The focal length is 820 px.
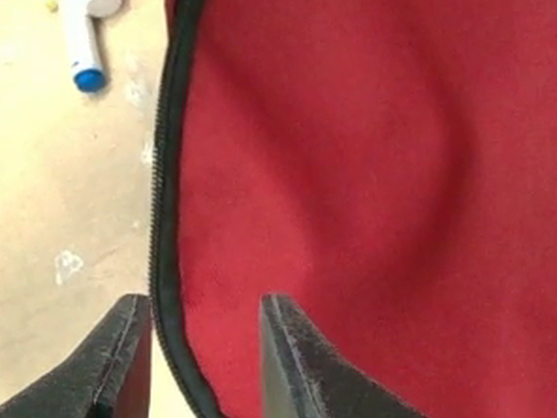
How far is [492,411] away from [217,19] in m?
0.153

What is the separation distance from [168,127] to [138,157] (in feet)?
0.446

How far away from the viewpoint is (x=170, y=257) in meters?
0.253

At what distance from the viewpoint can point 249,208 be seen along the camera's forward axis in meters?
0.253

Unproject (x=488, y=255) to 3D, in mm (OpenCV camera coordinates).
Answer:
(68, 15, 272)

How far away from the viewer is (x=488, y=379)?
264 mm

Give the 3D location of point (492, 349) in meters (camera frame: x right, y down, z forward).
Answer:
(0.067, 0.045, 0.265)

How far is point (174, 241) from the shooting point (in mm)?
254

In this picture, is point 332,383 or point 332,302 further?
point 332,302

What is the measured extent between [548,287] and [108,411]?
20.3 cm

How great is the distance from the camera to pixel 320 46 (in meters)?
0.273

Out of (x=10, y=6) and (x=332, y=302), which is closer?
(x=332, y=302)

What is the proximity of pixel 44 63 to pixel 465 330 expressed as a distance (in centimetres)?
27.1

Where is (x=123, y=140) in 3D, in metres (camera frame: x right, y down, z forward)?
(-0.076, -0.033, 0.396)

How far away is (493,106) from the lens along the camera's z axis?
11.11 inches

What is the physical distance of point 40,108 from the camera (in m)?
0.420

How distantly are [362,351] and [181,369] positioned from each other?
0.186 feet

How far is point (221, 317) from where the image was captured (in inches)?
9.75

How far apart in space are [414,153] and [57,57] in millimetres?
231

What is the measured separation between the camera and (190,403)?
24.8 cm

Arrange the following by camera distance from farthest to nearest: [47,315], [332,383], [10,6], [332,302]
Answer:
[10,6] > [47,315] > [332,302] > [332,383]

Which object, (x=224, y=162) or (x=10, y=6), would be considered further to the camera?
(x=10, y=6)

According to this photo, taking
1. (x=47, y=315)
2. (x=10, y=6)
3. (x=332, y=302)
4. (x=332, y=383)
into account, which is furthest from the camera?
(x=10, y=6)
